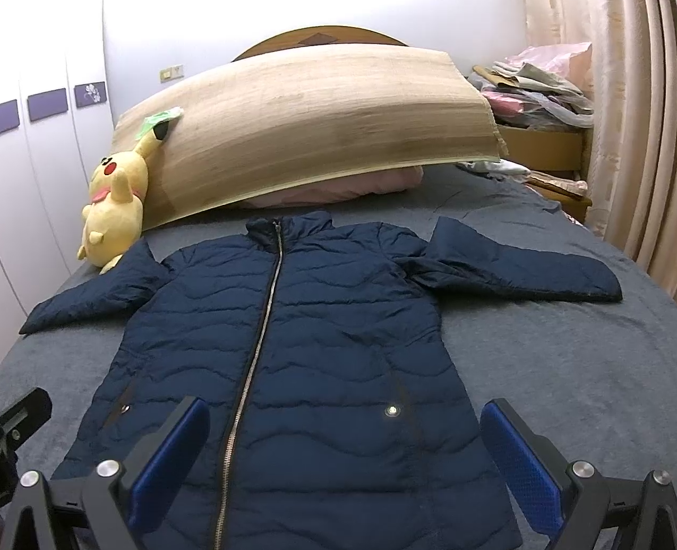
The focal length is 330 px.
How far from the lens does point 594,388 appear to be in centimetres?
28.4

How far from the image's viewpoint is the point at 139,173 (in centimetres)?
69.6

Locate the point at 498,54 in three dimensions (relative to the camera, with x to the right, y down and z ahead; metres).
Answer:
(1.057, -1.503, 1.613)

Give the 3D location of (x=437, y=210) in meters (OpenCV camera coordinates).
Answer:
(0.253, -0.169, 0.799)

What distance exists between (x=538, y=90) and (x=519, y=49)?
79.1 centimetres

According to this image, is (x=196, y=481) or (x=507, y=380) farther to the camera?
(x=507, y=380)

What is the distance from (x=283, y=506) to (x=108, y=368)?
0.340m

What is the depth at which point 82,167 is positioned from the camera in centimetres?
142.6

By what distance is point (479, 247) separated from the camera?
507mm

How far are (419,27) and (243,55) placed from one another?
1095 millimetres

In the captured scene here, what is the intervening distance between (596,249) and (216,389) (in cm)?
80.8

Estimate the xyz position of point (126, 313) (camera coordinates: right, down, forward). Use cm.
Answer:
(-37.3, 6.1, 48.0)

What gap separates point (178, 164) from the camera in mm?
793

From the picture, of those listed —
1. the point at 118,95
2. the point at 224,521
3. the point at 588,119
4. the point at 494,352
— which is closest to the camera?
the point at 224,521

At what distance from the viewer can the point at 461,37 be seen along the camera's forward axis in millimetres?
1579

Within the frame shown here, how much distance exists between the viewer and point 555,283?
1.455 ft

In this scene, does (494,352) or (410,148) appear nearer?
(494,352)

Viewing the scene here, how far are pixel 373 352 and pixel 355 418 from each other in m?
0.095

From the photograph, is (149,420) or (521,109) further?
(521,109)

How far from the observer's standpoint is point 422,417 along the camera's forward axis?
0.281 meters

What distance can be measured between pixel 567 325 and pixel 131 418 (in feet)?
1.914

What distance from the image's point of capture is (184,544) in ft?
0.551

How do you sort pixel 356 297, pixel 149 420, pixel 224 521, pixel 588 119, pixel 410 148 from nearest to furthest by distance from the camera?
pixel 224 521 < pixel 149 420 < pixel 356 297 < pixel 410 148 < pixel 588 119
